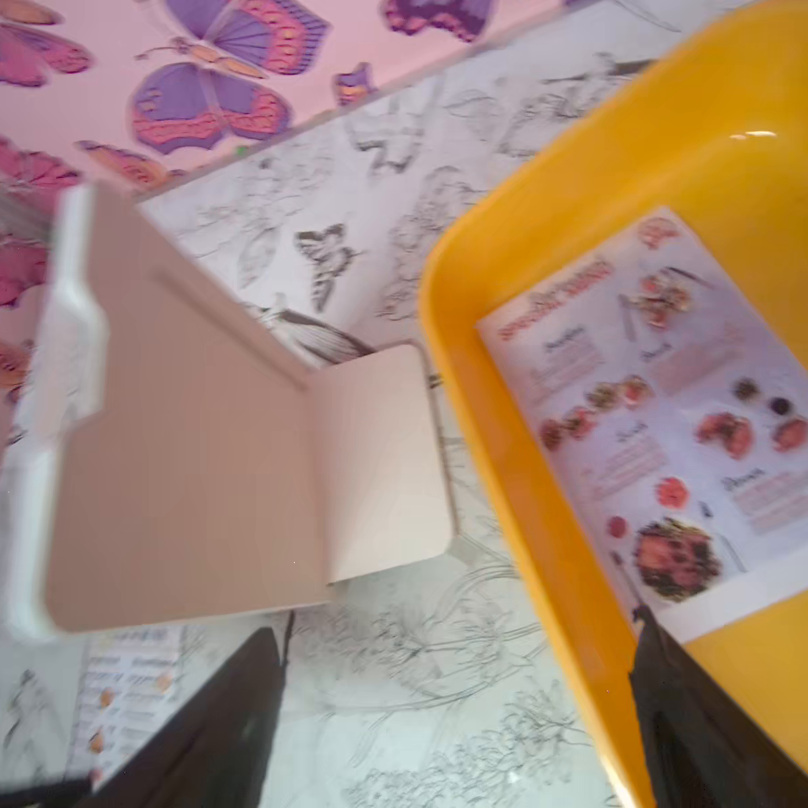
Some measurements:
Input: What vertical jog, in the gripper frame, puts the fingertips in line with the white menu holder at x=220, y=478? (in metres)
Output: down by 0.046
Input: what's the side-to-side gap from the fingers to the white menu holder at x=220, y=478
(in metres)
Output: left by 0.116
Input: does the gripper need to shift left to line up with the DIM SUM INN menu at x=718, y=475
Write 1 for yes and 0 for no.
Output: 0
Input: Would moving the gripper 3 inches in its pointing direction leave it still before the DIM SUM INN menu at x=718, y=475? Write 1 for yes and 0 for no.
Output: 1
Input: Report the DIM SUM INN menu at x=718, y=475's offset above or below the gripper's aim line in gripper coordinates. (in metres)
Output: down by 0.056
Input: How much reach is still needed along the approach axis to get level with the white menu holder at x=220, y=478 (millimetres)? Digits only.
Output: 119
